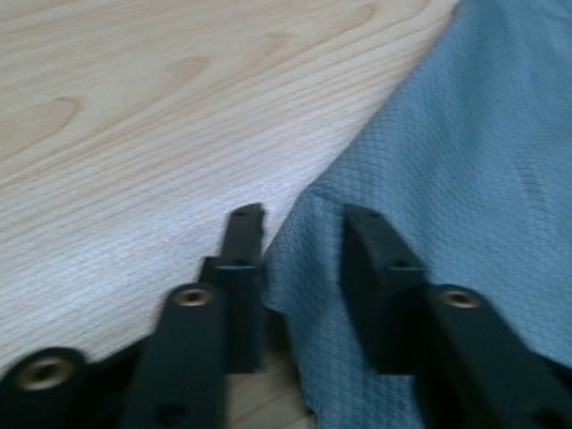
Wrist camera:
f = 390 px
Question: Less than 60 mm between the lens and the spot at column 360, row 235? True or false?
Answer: false

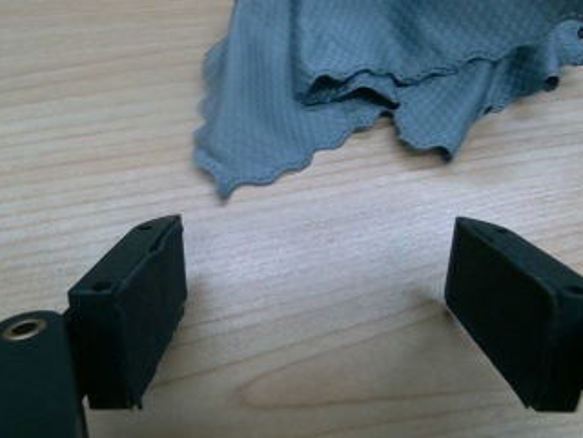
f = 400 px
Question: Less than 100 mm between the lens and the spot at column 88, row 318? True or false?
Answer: true

